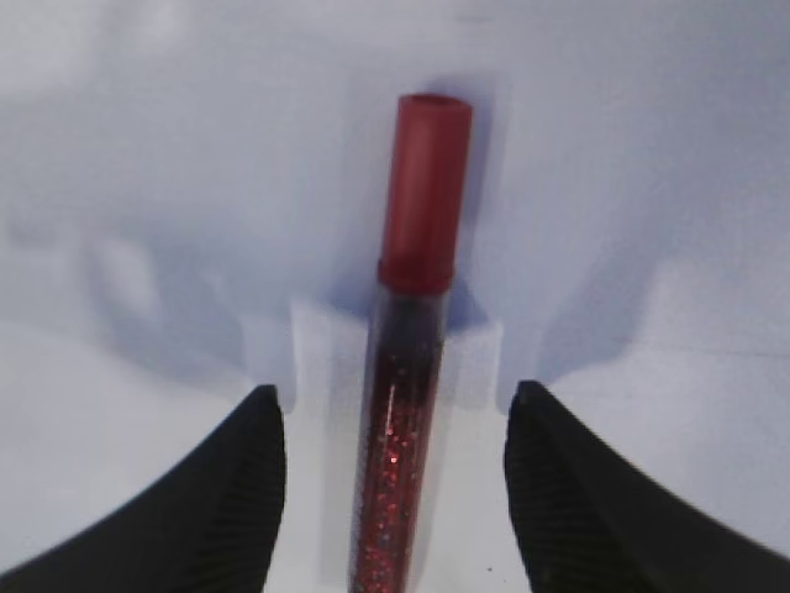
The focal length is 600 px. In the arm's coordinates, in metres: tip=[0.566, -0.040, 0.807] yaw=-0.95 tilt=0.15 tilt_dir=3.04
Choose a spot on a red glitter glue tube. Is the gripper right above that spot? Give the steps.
Red glitter glue tube: pixel (435, 122)
Going straight down, the gripper lands at: (391, 400)
Gap right in the picture ~ 0.007 m
Gap up in the picture ~ 0.056 m
Picture right, in the arm's axes = (cos(yaw), sin(yaw)) = (cos(-0.95), sin(-0.95)) = (0.582, -0.813)
Picture up, in the arm's axes = (-sin(yaw), cos(yaw)) = (0.813, 0.582)
Move = gap right * picture right + gap up * picture up = 0.007 * (0.582, -0.813) + 0.056 * (0.813, 0.582) = (0.050, 0.027) m
New position = tip + move = (0.566, -0.040) + (0.050, 0.027) = (0.616, -0.013) m
Length of the move = sqrt(0.050**2 + 0.027**2) = 0.057 m
Lined up (within 0.02 m)? 0.057 >= 0.02, so no
